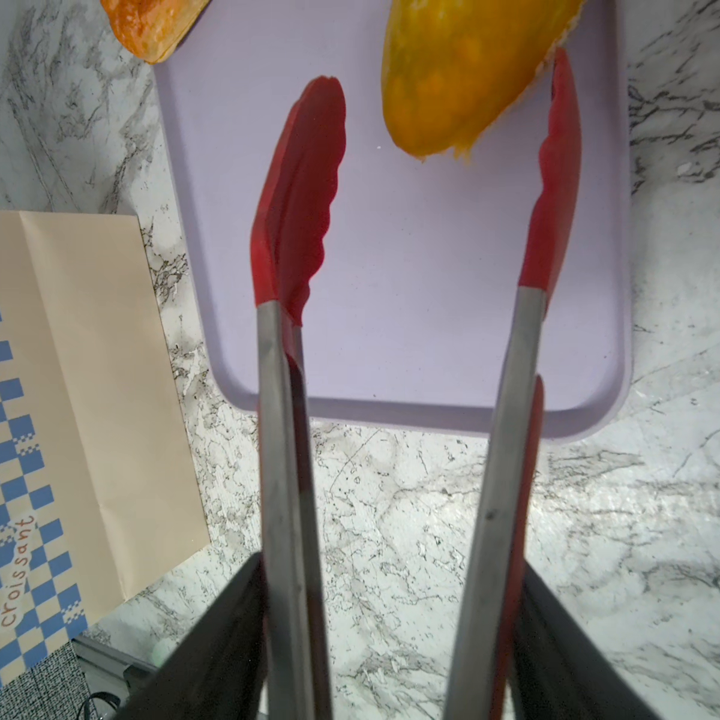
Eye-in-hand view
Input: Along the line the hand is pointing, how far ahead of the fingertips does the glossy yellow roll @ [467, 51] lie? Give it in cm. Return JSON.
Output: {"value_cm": 9.1}
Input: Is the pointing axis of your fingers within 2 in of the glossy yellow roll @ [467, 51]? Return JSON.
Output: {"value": false}
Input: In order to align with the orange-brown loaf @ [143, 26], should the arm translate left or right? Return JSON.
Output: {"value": "left"}
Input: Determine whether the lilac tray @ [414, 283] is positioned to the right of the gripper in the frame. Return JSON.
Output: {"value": true}
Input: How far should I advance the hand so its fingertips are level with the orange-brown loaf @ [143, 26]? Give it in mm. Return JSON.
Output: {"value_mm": 223}
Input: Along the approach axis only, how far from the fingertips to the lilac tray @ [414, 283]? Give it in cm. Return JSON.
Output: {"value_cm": 14.0}
